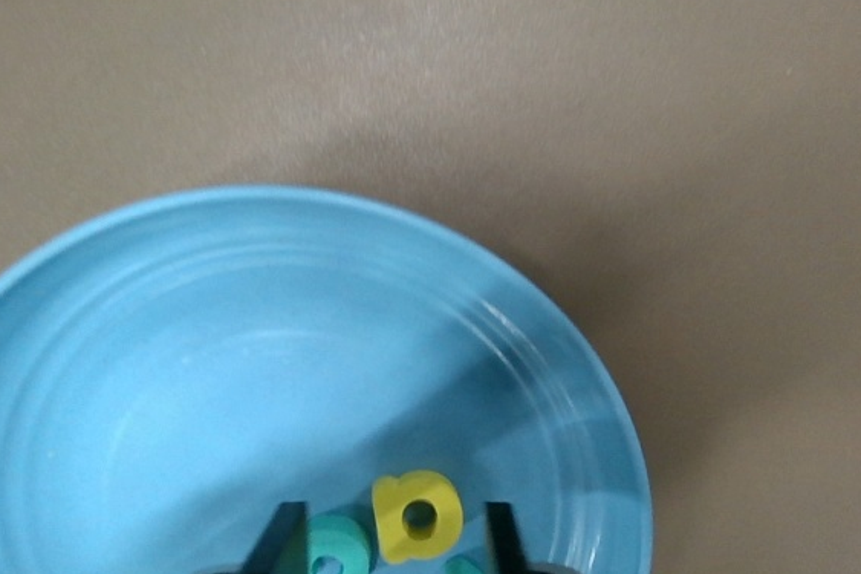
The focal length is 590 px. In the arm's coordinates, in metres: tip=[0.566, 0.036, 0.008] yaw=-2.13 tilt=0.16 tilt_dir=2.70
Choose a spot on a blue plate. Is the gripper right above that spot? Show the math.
Blue plate: at (167, 394)
Going straight down, the gripper lands at: (394, 532)
Error right in the picture: about -0.062 m
Error up in the picture: about 0.038 m
Picture right, in the arm's axes = (cos(yaw), sin(yaw)) = (cos(-2.13), sin(-2.13)) = (-0.531, -0.848)
Picture up, in the arm's axes = (-sin(yaw), cos(yaw)) = (0.848, -0.531)
Move = error right * picture right + error up * picture up = -0.062 * (-0.531, -0.848) + 0.038 * (0.848, -0.531) = (0.065, 0.032) m
New position = tip + move = (0.566, 0.036) + (0.065, 0.032) = (0.631, 0.068) m
Distance to move = sqrt(0.065^2 + 0.032^2) = 0.072 m
Lined up (within 0.02 m)? 0.072 >= 0.02, so no
